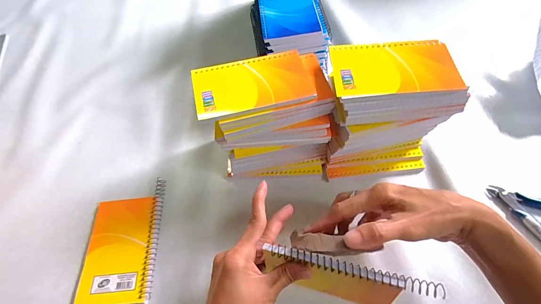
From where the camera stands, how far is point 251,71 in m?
0.37

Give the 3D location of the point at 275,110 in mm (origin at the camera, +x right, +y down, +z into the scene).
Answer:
(5, -46, 351)

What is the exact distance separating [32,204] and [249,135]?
320 mm

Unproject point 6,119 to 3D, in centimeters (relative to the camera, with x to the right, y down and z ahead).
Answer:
(-44.7, -5.5, 54.3)

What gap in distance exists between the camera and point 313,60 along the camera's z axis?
385 mm

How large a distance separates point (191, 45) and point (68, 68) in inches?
9.03

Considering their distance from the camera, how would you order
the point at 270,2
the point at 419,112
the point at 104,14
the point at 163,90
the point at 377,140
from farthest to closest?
the point at 104,14, the point at 163,90, the point at 270,2, the point at 377,140, the point at 419,112

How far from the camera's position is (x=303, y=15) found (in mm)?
460

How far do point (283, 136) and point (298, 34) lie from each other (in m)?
0.16

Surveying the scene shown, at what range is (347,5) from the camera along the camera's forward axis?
2.145ft

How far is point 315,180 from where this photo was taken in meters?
0.43

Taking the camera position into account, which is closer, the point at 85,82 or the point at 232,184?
the point at 232,184

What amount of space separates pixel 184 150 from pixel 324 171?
0.689 ft

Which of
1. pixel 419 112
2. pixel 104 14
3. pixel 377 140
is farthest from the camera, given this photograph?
pixel 104 14

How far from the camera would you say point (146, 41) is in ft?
2.07

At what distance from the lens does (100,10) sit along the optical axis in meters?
0.70

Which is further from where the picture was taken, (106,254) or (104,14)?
(104,14)

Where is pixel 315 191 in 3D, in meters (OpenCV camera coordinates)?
(0.059, 0.052, 0.424)

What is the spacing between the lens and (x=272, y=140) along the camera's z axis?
377mm

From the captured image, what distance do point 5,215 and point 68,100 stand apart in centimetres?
21.3

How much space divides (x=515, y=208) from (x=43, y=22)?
36.18 inches

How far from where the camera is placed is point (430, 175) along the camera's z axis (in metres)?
0.43

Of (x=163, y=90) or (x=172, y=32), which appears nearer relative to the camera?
(x=163, y=90)
